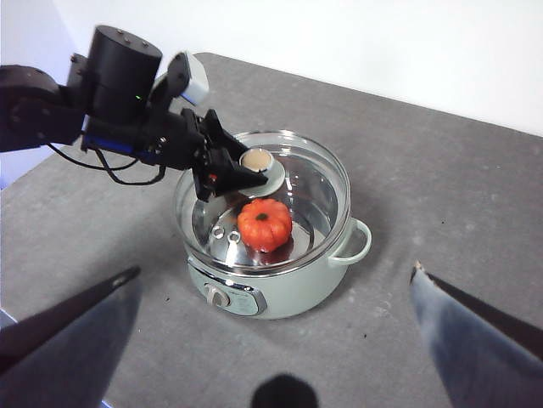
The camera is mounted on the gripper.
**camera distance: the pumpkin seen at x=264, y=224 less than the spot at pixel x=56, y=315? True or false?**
False.

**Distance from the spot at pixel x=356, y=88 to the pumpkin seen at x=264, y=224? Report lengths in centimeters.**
About 51.8 cm.

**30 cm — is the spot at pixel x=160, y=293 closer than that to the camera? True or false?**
False.

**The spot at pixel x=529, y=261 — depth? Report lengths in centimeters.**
About 57.8 cm.

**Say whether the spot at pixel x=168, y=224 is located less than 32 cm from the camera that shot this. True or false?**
False.

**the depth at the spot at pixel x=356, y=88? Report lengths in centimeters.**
About 90.5 cm.

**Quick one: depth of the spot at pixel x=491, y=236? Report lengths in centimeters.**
About 61.1 cm.

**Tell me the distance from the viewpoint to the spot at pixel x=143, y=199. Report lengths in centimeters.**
About 73.5 cm.

